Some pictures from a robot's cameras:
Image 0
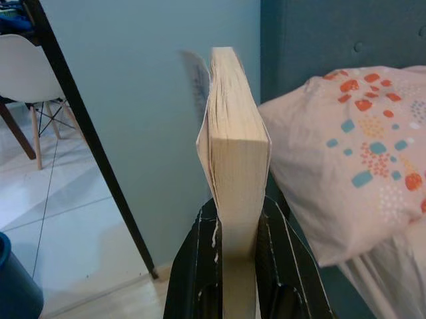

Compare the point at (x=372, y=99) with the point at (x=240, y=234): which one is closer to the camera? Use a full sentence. Weighing the point at (x=372, y=99) against the point at (x=240, y=234) for camera distance, the nearer is the point at (x=240, y=234).
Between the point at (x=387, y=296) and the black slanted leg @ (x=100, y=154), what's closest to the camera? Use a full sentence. Between the point at (x=387, y=296) and the black slanted leg @ (x=100, y=154), the one that comes first in depth is the point at (x=387, y=296).
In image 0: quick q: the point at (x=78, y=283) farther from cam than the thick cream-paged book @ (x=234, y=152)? yes
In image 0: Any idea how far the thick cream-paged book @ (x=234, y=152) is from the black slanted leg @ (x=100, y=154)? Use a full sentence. As the crow flies, the thick cream-paged book @ (x=234, y=152) to the black slanted leg @ (x=100, y=154) is 66.1 cm.
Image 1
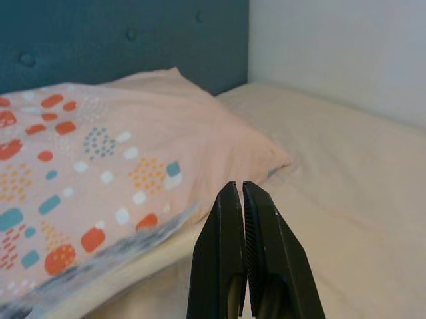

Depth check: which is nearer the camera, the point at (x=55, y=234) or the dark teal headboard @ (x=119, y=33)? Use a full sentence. Between the point at (x=55, y=234) and the dark teal headboard @ (x=119, y=33), the lens is nearest to the point at (x=55, y=234).
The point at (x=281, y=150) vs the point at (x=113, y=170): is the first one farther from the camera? yes
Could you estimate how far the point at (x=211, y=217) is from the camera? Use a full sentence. The point at (x=211, y=217) sits 8.4 cm from the camera.
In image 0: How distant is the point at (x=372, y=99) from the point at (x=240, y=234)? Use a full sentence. A string stretched from the point at (x=240, y=234) to the point at (x=372, y=99) would measure 63.0 cm.
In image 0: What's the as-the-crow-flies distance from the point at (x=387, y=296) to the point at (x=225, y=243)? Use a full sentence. The vector from the point at (x=387, y=296) to the point at (x=225, y=243) has a length of 59.5 cm.
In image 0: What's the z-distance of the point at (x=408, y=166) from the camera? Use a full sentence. The range from the camera to the point at (x=408, y=166) is 50.6 cm.
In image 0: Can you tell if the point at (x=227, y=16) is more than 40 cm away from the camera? yes
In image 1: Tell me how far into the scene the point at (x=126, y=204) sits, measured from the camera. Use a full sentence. The camera sees the point at (x=126, y=204) at a depth of 39.8 cm.
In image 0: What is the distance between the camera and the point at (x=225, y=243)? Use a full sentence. The point at (x=225, y=243) lies at roughly 8.3 cm from the camera.
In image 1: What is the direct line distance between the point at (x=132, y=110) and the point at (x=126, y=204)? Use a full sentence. As the crow flies, the point at (x=132, y=110) to the point at (x=126, y=204) is 18.7 cm.
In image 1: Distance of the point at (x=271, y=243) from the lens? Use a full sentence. The camera sees the point at (x=271, y=243) at a depth of 7.4 cm.
